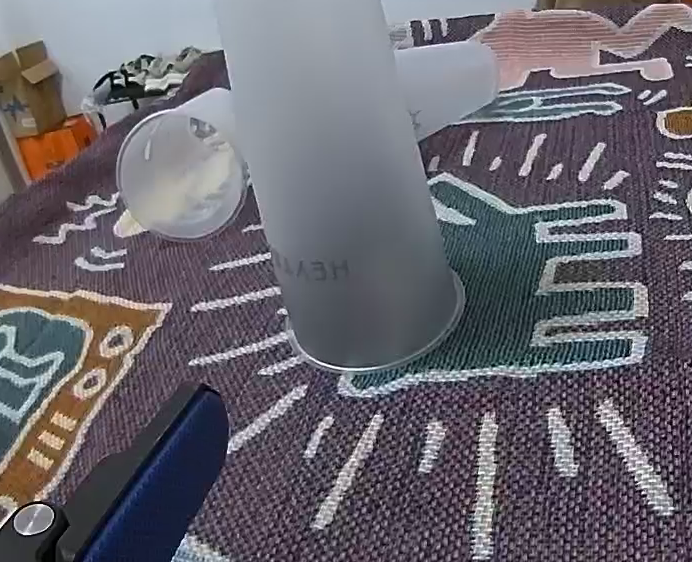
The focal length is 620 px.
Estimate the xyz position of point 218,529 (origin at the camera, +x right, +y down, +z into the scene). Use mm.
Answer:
(-51, 93, 217)

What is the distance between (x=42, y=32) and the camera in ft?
7.61

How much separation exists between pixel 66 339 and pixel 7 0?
268.9cm

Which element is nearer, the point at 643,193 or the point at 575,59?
the point at 643,193

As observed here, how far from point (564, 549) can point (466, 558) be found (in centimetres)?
3.1

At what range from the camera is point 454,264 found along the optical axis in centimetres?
31.2

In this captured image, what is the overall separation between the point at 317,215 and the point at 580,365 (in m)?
0.12

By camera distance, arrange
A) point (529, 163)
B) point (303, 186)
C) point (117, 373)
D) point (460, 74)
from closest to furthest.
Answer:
point (303, 186) < point (117, 373) < point (529, 163) < point (460, 74)

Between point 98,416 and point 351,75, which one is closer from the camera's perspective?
point 351,75

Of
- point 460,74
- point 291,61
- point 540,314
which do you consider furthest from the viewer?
point 460,74

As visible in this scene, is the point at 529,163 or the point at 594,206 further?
the point at 529,163

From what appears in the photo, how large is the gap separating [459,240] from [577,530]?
0.18 metres

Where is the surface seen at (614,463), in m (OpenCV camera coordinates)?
(0.089, 0.065, 0.192)

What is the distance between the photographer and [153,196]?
389 millimetres

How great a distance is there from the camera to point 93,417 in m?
0.28

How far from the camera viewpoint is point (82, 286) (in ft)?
1.28

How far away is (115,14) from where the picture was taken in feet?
7.02

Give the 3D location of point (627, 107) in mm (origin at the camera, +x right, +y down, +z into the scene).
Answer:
(207, -129, 412)

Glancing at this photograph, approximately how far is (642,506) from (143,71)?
85.36 inches

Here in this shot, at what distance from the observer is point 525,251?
0.30 m

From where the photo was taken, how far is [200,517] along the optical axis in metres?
0.22

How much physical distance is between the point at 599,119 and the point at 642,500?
31.2cm

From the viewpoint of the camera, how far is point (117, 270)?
39.6cm
